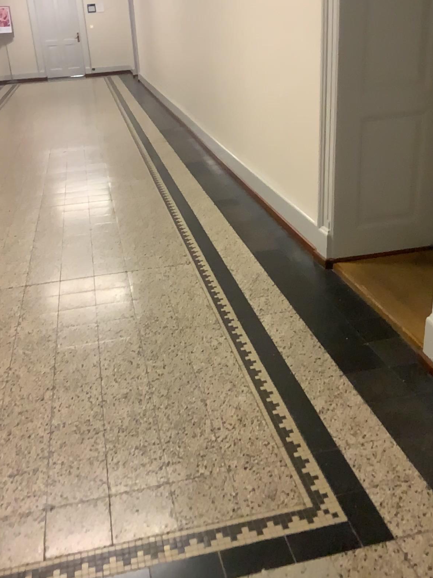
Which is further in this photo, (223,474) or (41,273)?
(41,273)

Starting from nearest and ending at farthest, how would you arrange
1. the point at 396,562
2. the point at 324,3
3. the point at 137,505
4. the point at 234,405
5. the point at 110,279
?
the point at 396,562 → the point at 137,505 → the point at 234,405 → the point at 324,3 → the point at 110,279

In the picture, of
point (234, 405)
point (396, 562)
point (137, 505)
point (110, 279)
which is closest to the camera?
point (396, 562)

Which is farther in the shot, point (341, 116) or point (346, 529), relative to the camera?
point (341, 116)

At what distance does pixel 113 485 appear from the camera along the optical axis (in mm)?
1979

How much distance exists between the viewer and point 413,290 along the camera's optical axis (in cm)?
310

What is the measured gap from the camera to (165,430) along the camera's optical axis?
87.7 inches

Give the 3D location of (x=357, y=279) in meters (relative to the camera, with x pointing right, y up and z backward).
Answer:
(0.79, 0.06, -3.28)

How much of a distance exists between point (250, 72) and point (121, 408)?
2936mm

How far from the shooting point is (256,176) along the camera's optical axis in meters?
4.68

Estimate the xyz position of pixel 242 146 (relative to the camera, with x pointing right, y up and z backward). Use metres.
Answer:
(0.22, 1.21, -4.92)

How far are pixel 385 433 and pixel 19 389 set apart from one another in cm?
151

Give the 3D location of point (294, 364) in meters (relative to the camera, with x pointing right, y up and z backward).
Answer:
(0.34, -0.33, -2.58)

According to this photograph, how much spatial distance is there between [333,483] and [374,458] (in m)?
0.19

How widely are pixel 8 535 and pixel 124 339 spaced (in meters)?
1.17

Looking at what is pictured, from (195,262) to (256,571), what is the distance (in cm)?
225

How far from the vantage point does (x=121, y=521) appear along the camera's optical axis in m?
1.84

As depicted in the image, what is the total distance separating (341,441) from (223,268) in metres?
1.65

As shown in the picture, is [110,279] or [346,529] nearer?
[346,529]

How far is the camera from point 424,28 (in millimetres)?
2959

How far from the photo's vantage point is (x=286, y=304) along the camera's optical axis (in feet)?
10.2

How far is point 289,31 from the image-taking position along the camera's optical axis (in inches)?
137

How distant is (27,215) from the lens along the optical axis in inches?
184
